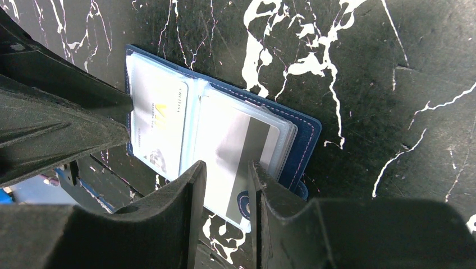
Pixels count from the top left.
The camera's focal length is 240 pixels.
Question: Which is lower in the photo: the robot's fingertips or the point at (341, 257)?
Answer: the point at (341, 257)

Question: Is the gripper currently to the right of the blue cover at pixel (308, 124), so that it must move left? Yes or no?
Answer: no

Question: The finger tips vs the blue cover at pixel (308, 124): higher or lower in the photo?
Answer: lower

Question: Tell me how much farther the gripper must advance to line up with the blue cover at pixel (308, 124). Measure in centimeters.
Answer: 0.8

